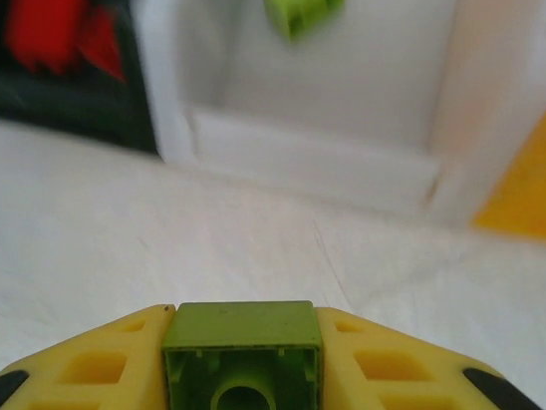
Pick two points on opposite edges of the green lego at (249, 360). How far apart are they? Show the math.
Actual size ≈ 3.0 cm
Edge pixels: (165, 360), (321, 360)
Size in the image = 321 − 165 = 156 px
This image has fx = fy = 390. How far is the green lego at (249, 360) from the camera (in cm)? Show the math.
Distance from the camera = focal length × actual size ÷ size in the image = 390 × 3.0 ÷ 156 = 7.5 cm
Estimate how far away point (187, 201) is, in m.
0.195
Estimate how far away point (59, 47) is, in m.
0.195
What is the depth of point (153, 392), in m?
0.071
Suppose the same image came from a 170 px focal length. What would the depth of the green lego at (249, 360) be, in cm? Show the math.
Distance from the camera = focal length × actual size ÷ size in the image = 170 × 3.0 ÷ 156 = 3.3 cm
